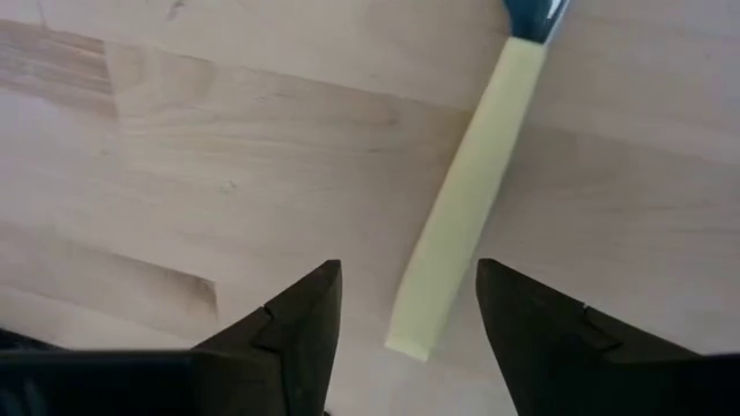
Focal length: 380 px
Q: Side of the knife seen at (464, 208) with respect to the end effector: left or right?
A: right
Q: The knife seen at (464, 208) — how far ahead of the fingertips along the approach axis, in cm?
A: 1
